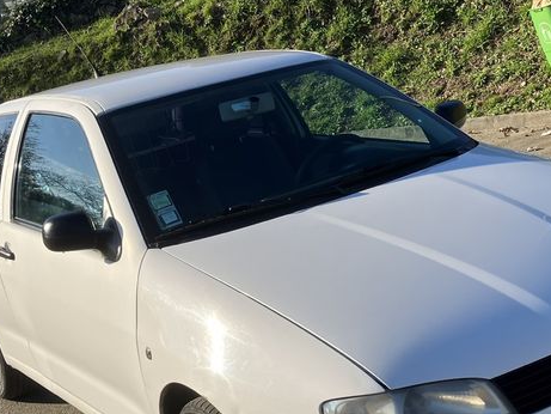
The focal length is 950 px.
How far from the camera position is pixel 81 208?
369cm

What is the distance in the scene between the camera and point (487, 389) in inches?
95.7

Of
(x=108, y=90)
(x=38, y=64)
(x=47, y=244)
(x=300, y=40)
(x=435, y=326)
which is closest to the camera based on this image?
(x=435, y=326)

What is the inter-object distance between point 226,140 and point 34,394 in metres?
2.37

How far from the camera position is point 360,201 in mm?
3417

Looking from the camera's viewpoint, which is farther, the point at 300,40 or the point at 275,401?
the point at 300,40

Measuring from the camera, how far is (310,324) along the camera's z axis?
264 centimetres

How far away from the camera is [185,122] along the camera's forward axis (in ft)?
12.8

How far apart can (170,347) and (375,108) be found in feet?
5.51

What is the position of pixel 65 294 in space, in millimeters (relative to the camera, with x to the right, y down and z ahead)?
(-841, 354, 3859)

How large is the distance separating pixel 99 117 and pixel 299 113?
2.82ft

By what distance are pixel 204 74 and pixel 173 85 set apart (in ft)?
0.59

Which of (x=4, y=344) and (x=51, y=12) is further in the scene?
(x=51, y=12)

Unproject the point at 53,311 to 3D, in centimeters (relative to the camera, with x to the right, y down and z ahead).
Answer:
(-93, 44, 403)

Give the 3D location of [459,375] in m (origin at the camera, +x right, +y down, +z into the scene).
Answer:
(0.48, 0.43, 2.42)

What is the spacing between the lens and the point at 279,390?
2.60m

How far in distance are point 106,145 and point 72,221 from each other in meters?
0.42

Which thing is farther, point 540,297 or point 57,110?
point 57,110

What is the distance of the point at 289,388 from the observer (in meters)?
2.57

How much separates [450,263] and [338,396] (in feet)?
1.95

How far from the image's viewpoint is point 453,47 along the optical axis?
13.8 meters

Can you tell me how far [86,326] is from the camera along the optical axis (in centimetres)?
373

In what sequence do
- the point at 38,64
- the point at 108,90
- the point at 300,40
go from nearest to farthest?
the point at 108,90
the point at 300,40
the point at 38,64
